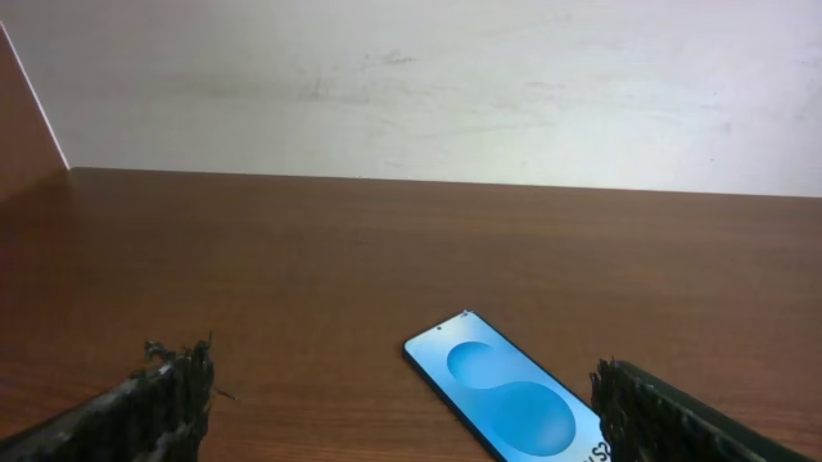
What's the lateral misalignment of the phone at pixel <532, 424> relative to the jaws? Measure in centimeters.
right by 7.9 centimetres

Teleop check — nudging the hand 5 centimetres forward, would it still be short of the phone at pixel <532, 424>? Return a boolean.
true

Teleop check: in the wrist view, should I jog up or down to line up with the phone at pixel <532, 424>, and how far? Measure in centimeters.
down by 15.9 centimetres

